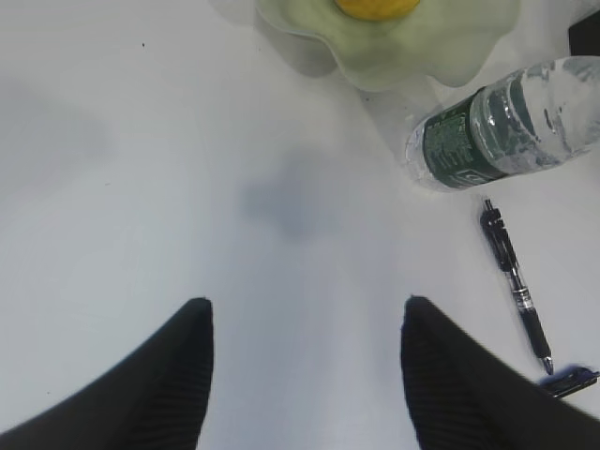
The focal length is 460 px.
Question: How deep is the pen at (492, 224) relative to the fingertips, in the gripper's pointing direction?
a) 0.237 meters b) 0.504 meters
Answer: a)

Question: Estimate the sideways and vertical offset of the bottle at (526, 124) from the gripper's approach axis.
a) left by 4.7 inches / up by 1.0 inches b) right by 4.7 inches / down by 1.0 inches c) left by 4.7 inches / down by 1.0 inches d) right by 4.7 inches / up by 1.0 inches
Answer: d)

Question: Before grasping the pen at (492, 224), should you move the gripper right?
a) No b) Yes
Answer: b)

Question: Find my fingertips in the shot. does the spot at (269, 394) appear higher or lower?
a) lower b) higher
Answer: a)

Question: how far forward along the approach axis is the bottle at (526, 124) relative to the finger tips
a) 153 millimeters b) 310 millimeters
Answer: a)

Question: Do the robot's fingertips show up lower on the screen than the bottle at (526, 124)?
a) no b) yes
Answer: b)

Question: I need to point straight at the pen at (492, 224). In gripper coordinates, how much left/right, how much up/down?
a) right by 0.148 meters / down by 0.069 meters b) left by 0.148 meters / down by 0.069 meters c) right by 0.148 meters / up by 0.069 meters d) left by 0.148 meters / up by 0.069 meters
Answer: a)

